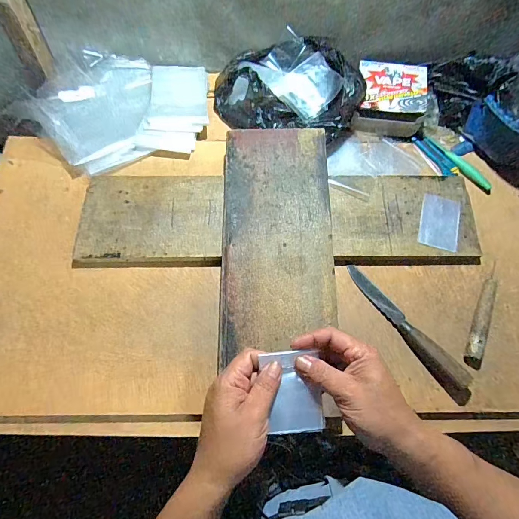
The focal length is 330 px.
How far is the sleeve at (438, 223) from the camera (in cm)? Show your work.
Opposite edges: (442, 196), (435, 248)
True size ≈ 9.3 cm
Apparent size = √((442 − 435)² + (248 − 196)²) = 52 px
Distance from the camera = focal length × true size / apparent size = 330 × 9.3 / 52 = 59.0 cm
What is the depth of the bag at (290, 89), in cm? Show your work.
Opposite edges: (214, 87), (366, 87)
True size ≈ 30.7 cm
Apparent size = 366 − 214 = 152 px
Distance from the camera = focal length × true size / apparent size = 330 × 30.7 / 152 = 66.7 cm
